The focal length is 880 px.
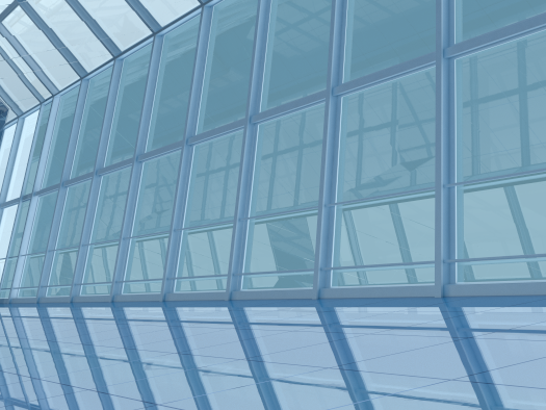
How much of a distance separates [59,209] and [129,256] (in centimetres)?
1591

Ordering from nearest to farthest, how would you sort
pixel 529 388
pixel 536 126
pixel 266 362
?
pixel 529 388 → pixel 266 362 → pixel 536 126

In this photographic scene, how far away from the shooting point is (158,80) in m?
39.2

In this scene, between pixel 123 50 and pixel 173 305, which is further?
pixel 123 50

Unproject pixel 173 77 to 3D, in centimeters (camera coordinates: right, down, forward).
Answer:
(-433, -531, 3938)

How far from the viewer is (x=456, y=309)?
764cm

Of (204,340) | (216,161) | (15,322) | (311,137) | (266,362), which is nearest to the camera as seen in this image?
(266,362)

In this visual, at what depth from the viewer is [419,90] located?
47687mm

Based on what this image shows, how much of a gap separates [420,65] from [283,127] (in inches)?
1251

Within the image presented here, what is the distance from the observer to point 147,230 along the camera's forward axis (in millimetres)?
35791

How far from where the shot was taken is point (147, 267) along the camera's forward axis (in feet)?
116

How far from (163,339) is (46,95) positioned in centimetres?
1402

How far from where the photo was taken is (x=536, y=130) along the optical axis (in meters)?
51.3

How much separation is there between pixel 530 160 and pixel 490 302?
4475 centimetres

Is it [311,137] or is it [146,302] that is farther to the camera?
[311,137]

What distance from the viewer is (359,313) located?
326 inches

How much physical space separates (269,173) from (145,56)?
747cm

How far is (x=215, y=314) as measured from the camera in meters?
10.1

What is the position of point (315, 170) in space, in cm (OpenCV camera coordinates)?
(193, -157, 4205)

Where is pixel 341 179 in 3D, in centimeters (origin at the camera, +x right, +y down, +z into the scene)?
(316, -121, 4312)

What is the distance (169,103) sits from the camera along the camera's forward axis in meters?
38.7

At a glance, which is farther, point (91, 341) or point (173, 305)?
point (173, 305)

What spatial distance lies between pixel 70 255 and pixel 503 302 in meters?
29.9
